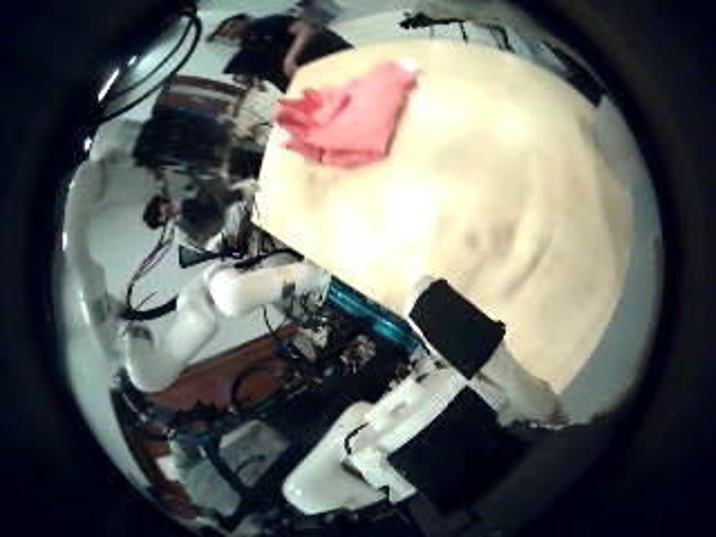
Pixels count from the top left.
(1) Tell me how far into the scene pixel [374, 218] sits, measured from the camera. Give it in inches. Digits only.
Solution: 14.8
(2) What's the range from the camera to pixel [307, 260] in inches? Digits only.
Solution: 20.7
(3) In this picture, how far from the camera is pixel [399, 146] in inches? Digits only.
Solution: 12.4
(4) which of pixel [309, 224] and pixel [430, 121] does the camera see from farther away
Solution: pixel [309, 224]
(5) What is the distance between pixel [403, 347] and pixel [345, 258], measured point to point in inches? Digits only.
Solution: 11.6
